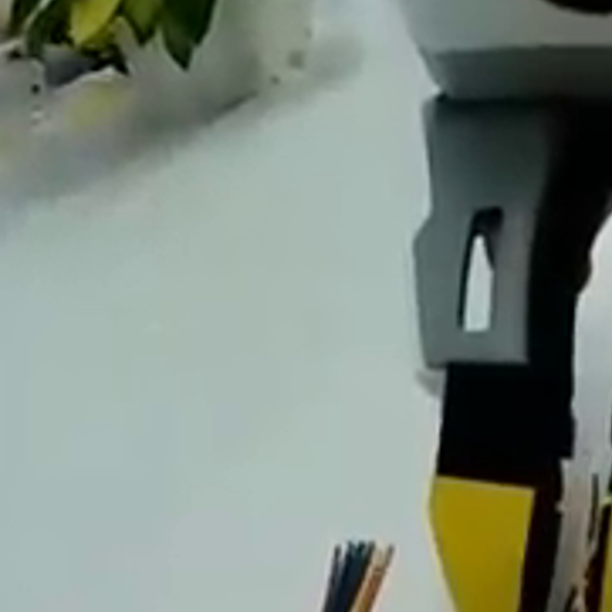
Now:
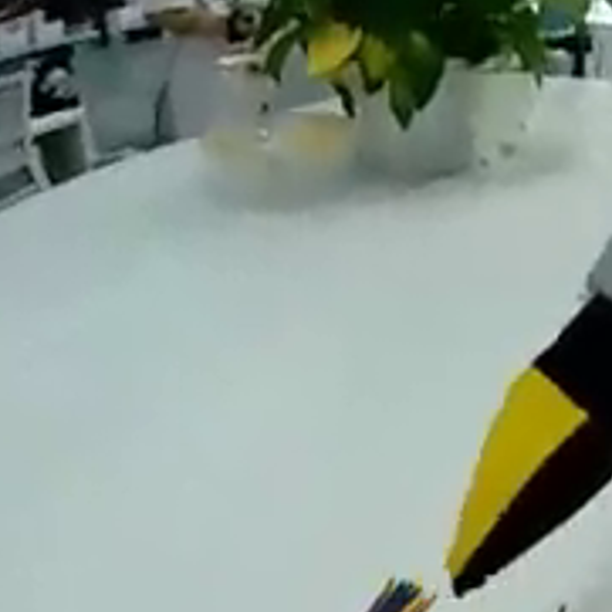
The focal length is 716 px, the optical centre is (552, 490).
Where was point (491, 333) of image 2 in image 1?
[334, 250]
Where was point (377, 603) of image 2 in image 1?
[331, 588]
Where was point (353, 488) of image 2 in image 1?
[255, 461]
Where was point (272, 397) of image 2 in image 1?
[134, 389]
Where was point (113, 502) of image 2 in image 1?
[10, 564]
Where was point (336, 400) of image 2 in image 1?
[203, 371]
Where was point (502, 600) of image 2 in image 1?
hidden
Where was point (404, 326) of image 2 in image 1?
[246, 270]
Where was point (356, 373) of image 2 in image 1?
[214, 335]
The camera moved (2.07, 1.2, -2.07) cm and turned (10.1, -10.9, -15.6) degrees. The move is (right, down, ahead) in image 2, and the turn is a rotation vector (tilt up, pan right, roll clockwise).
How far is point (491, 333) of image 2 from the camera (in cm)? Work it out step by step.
Same point in image 1: (334, 250)
Lens distortion: too large to triangulate
Estimated depth ≈ 38.8 cm
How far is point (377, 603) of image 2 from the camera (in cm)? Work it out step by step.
Same point in image 1: (331, 588)
Lens distortion: too large to triangulate
Estimated depth ≈ 22.1 cm
